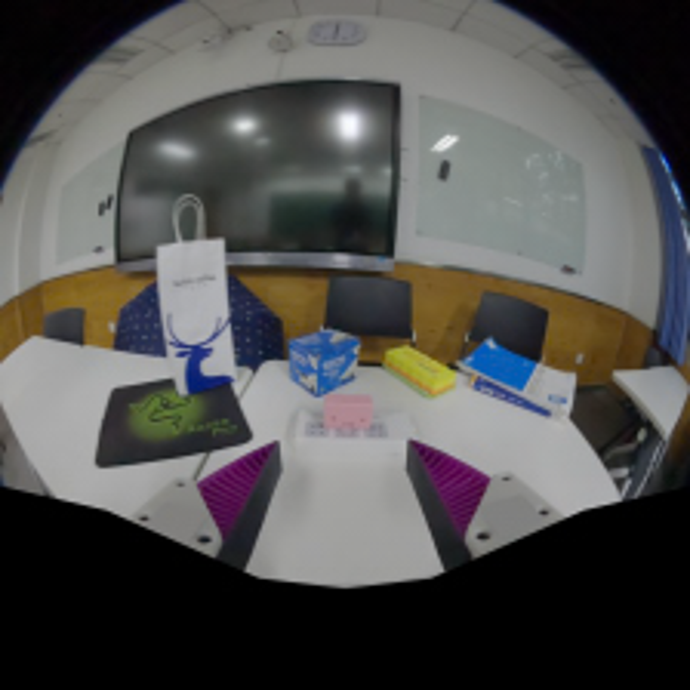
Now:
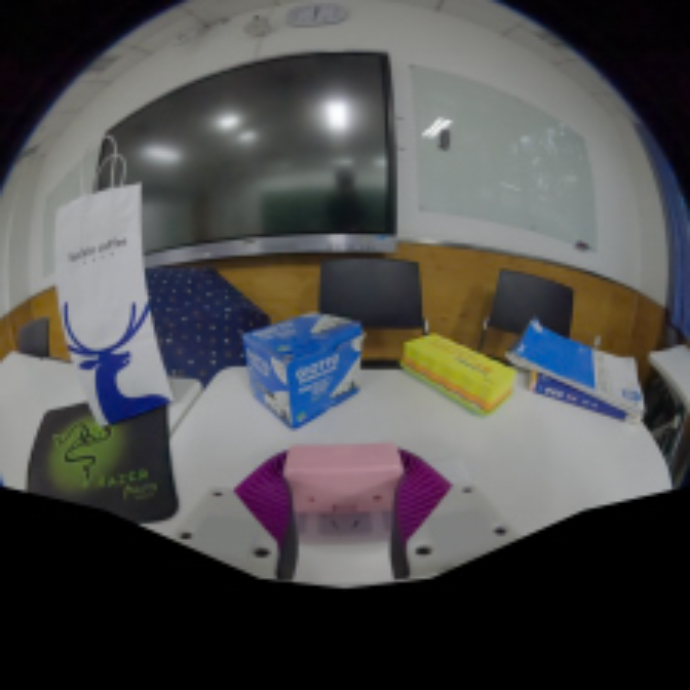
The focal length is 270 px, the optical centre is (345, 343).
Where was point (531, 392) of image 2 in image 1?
[470, 389]
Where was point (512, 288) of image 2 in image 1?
[492, 307]
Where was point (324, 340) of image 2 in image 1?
[337, 347]
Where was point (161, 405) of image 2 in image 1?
[227, 382]
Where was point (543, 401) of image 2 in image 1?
[478, 396]
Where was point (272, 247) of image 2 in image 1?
[284, 261]
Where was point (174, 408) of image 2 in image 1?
[236, 384]
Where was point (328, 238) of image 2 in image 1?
[333, 256]
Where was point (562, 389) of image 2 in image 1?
[492, 388]
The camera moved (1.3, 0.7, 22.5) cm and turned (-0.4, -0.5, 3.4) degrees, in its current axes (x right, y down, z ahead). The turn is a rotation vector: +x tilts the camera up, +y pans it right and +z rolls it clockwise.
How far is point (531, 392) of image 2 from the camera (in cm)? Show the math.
Match in image 1: (470, 389)
Lens distortion: too large to triangulate
Depth by eye ≈ 32.8 cm
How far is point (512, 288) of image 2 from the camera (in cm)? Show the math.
Match in image 1: (492, 307)
Lens distortion: too large to triangulate
Depth by eye ≈ 106.7 cm
